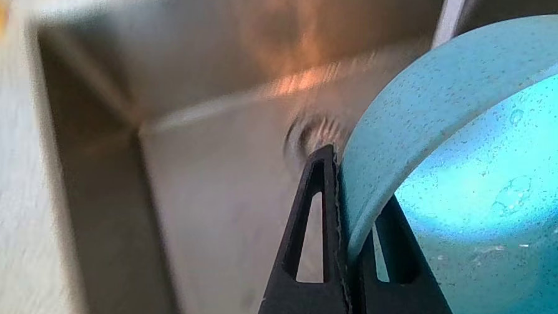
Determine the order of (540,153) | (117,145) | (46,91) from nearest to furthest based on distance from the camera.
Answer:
(540,153) < (46,91) < (117,145)

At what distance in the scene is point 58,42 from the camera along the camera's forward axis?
413 millimetres

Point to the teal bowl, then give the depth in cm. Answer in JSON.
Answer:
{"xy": [522, 198], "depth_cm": 16.4}

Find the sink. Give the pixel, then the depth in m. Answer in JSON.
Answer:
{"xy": [198, 137], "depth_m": 0.581}

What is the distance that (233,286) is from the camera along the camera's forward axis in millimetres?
498

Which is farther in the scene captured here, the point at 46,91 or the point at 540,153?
the point at 46,91

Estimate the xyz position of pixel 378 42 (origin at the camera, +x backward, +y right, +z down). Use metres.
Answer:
(-0.577, 0.140, -0.161)

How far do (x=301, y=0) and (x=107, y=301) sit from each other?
0.362 metres

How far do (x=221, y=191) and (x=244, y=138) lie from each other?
3.25 inches

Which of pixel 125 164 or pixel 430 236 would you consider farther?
pixel 125 164

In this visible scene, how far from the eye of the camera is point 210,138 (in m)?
0.580

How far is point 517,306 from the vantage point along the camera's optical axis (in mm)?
159

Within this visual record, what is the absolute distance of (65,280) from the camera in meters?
0.290

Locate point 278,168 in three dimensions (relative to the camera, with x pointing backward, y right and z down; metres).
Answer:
(-0.558, -0.002, 0.017)

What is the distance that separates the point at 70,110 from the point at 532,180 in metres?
0.391

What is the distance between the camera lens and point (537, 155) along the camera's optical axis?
0.156 meters

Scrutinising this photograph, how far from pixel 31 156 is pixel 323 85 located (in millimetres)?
389

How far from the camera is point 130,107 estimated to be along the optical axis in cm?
54.5

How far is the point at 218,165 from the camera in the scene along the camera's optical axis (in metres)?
0.566
